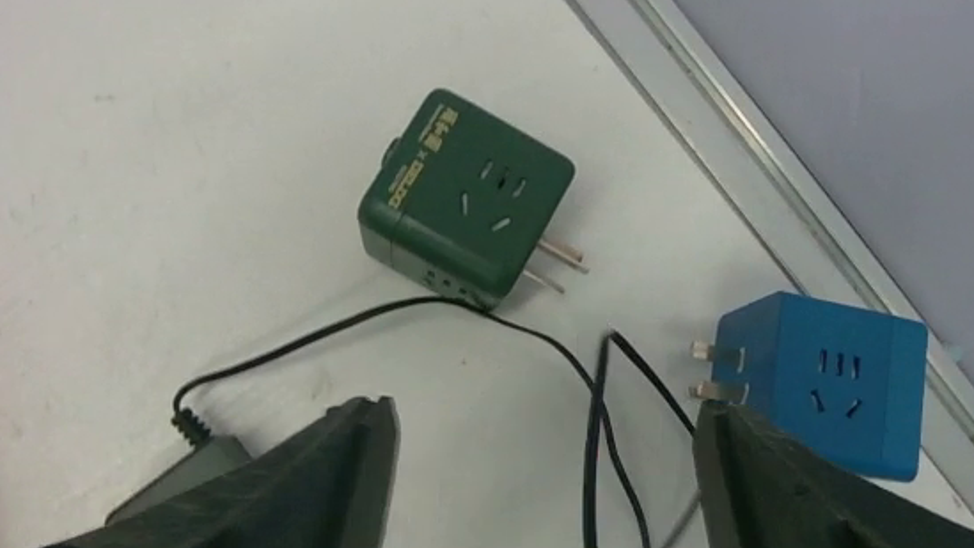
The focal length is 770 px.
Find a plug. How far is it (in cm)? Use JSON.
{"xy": [816, 362], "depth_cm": 26.6}
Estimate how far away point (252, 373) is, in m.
0.288
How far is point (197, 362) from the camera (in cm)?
28.4
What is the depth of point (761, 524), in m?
0.106
